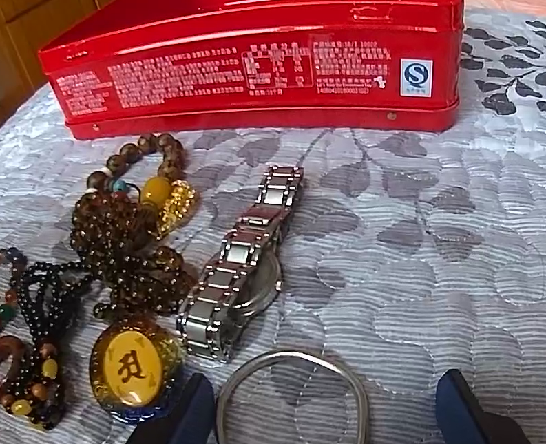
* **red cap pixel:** Red cap not visible
* **pixel of the yellow amulet pendant:** (132, 368)
* **sensor-to-open red tin box at (256, 55) distance:** 7.6 inches
* **the surface at (295, 9) distance to camera:** 6.8 inches
* **the steel watch z distance from camera:** 5.8 inches
* **direct distance the surface at (29, 336)–the surface at (111, 47):** 5.9 inches
